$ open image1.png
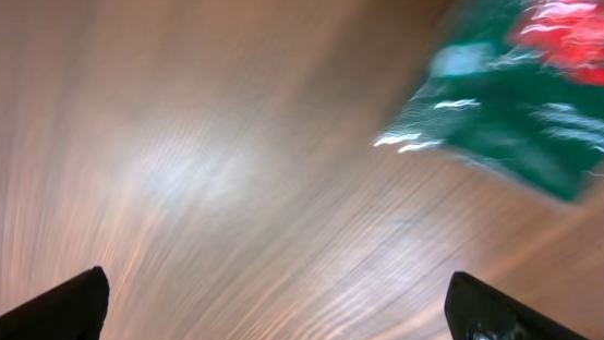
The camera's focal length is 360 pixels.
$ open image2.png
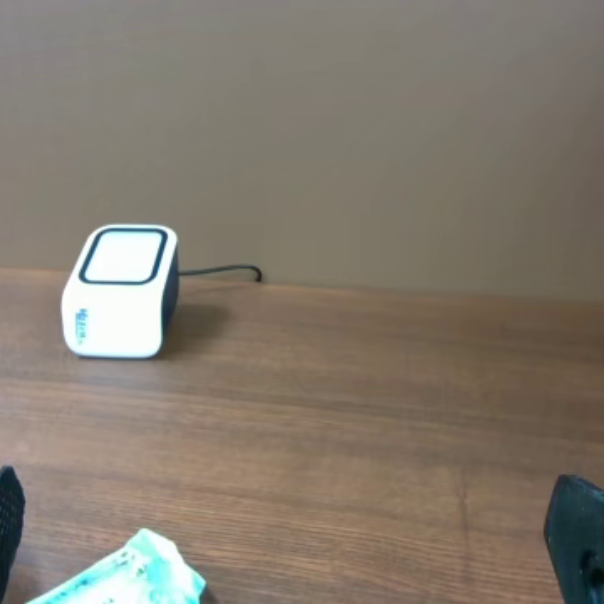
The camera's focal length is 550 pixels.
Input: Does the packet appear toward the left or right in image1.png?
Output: right
